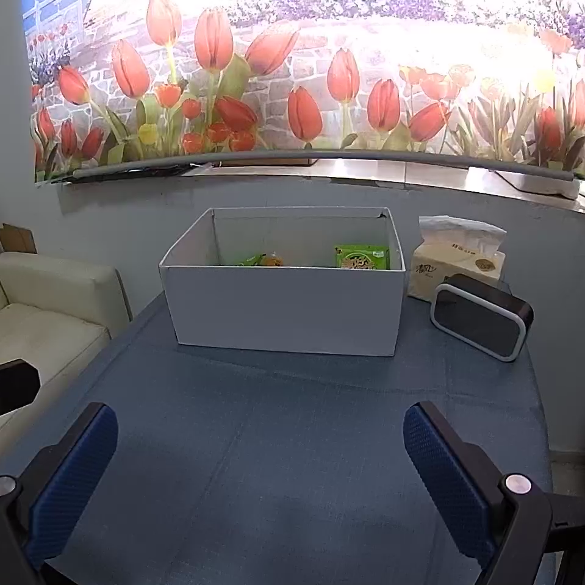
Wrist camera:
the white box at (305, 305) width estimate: 281 mm
